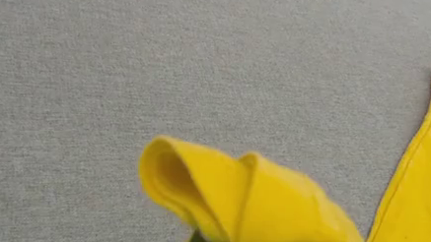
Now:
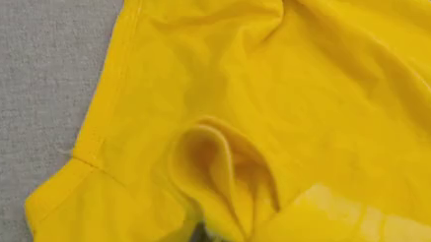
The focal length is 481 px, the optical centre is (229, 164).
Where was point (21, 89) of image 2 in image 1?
out of view
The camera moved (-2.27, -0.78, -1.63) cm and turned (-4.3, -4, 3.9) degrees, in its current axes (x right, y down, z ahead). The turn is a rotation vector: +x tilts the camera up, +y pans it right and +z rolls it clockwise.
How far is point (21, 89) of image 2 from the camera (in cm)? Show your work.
Match in image 1: out of view, so can't triangulate
Depth by eye ~ 23.2 cm
